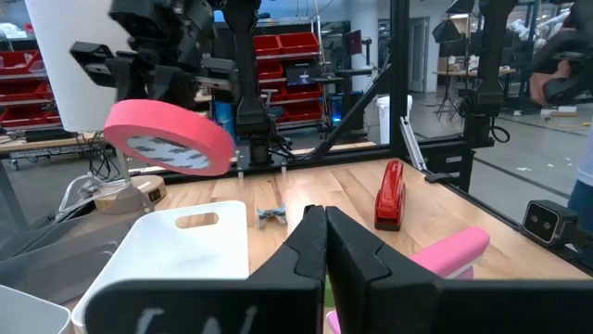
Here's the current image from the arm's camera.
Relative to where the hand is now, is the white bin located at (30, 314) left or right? left
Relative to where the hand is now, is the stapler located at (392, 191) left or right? right
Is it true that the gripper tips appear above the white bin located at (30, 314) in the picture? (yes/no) yes
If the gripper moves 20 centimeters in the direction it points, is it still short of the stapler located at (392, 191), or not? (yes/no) yes
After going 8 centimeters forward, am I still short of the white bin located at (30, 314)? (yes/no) yes
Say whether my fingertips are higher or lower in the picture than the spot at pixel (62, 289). higher
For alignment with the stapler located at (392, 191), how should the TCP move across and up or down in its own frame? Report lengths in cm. 14.0 centimeters right, 14.4 centimeters down
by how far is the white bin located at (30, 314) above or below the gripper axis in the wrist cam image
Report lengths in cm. 14.8 centimeters down
